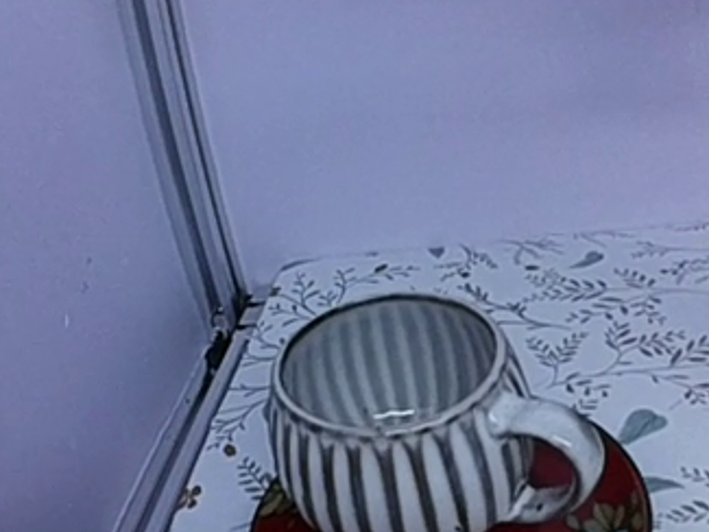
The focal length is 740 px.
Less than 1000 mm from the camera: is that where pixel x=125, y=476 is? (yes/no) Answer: Yes
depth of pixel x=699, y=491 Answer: 279 mm
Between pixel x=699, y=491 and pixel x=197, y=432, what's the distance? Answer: 262 mm
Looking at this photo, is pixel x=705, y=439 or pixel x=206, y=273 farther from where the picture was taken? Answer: Pixel x=206, y=273
